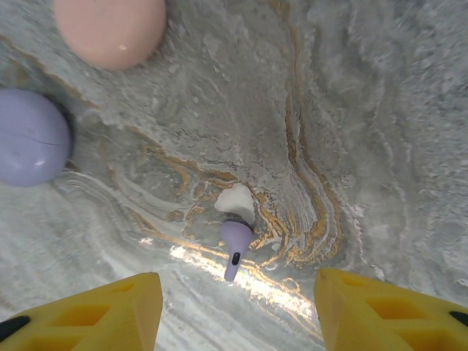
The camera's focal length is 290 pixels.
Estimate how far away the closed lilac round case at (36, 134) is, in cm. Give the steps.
Physical size: about 4.6 cm
Edges: (36, 93), (36, 185)
Size in the image = 185 - 93 = 92 px
Distance = focal length * physical size / size in the image = 290 * 4.6 / 92 = 14.5 cm
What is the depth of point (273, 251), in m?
0.144
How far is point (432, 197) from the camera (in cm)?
12.7
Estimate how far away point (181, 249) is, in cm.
15.3
